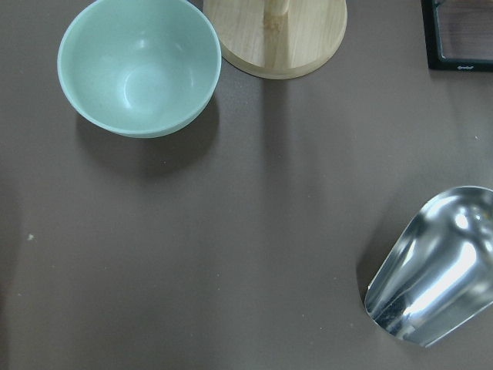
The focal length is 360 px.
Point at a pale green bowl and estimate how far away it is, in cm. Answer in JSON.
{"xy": [139, 66], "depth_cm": 34.8}
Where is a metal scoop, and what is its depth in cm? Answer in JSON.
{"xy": [434, 270], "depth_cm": 31.1}
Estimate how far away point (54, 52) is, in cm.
35.7
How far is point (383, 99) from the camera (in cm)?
36.4
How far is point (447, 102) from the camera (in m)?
0.367
